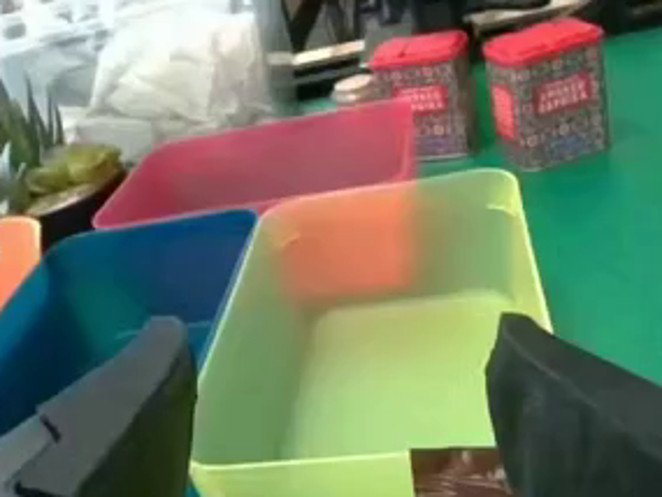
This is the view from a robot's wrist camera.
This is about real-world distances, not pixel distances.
how far away is the spot at x=653, y=454 from the spot at x=591, y=349
Answer in a sentence.
Answer:
In the real scene, the spot at x=591, y=349 and the spot at x=653, y=454 are separated by 0.312 m, point to point.
What is the depth value of the spot at x=247, y=454? Answer in a sentence.
Answer:
Looking through the camera, the spot at x=247, y=454 is about 0.316 m away.
Are the camera and the spot at x=5, y=245 more than 0.6 m apart?
Answer:
no
Please report the distance between the lens and the spot at x=591, y=349. Tell me briefly.
Answer:
The camera depth at the spot at x=591, y=349 is 0.366 m.
What's the distance to the spot at x=491, y=207 from the camera position? Answer in a sentence.
Answer:
The range from the camera to the spot at x=491, y=207 is 0.396 m.
Is the distance from the camera to the spot at x=217, y=365 greater than the distance to the spot at x=98, y=379?
Answer:
yes
What's the distance between the spot at x=217, y=365 and the spot at x=491, y=207? Answer in a sentence.
Answer:
The segment joining the spot at x=217, y=365 and the spot at x=491, y=207 has a length of 0.171 m.
